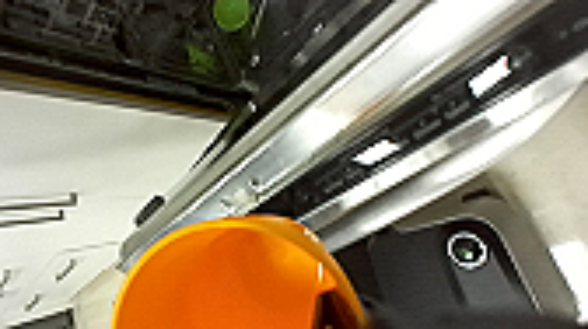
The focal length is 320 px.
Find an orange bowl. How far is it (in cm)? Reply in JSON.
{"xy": [232, 285], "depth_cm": 16.3}
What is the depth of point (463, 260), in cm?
51.7
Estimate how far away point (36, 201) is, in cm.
85.0
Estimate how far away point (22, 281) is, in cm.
123.0
